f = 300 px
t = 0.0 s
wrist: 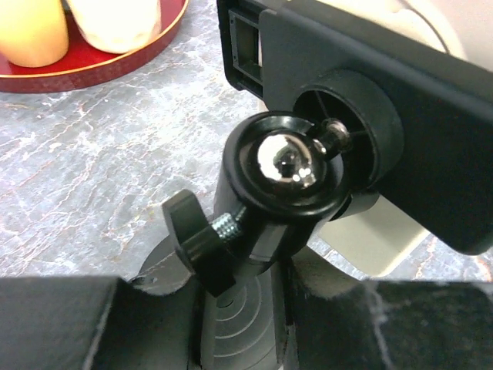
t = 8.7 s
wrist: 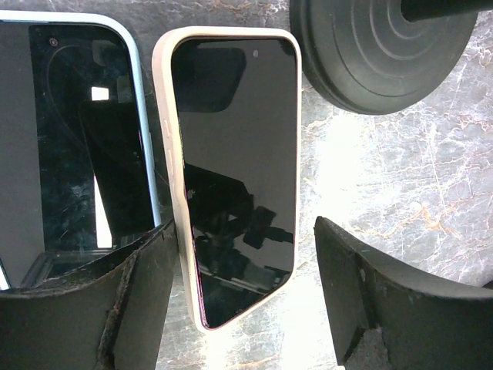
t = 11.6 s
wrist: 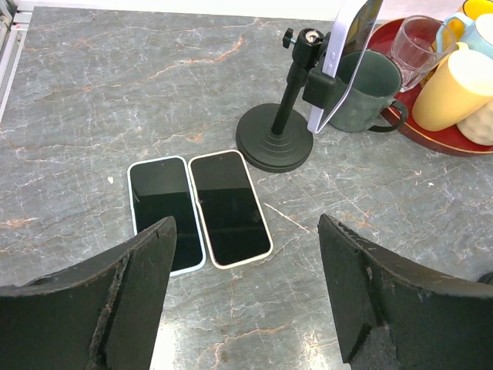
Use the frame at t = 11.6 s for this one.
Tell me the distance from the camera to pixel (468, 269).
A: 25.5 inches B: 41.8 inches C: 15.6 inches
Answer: C
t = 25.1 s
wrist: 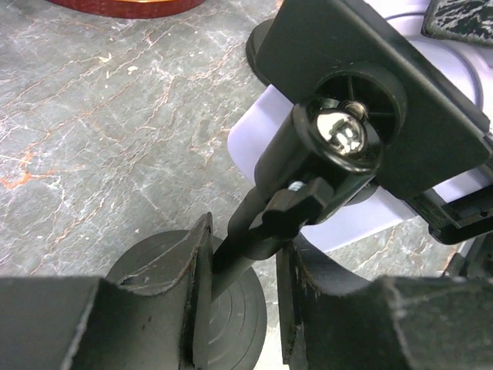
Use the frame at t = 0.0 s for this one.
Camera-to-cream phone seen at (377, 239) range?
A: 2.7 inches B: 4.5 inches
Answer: B
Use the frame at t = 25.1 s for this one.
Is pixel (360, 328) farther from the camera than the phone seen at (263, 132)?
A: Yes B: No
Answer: B
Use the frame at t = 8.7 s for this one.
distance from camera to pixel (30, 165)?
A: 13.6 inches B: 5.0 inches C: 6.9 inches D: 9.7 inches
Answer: B
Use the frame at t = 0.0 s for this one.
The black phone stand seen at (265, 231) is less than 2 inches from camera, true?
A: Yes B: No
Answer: B
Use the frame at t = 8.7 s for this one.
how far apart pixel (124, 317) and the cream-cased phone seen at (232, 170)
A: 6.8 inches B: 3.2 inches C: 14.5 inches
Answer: B
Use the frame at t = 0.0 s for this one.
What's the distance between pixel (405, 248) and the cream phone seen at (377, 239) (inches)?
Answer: 0.4 inches
